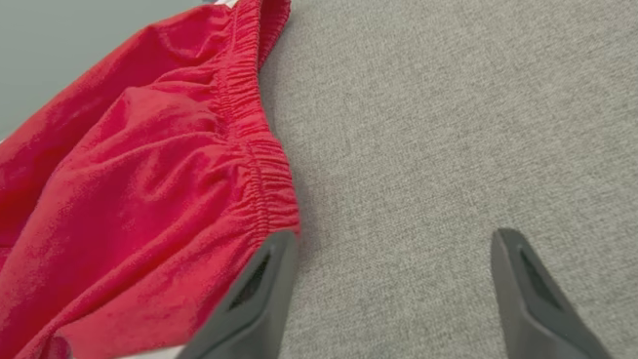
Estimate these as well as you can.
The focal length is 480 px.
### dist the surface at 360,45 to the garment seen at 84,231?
Measured in 3D, the distance from the surface at 360,45 to the garment seen at 84,231 is 142 millimeters.

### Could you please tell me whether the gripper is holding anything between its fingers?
No, the gripper's fingers are open with nothing held between them.

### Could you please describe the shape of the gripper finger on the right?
It has a narrow, rounded tip and widens towards the bottom of the photo.

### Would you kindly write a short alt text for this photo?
Red fabric on a grey surface beside gripper fingers

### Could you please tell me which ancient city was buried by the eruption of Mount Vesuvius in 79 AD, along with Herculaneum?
Pompeii was buried by the eruption of Mount Vesuvius in 79 AD.

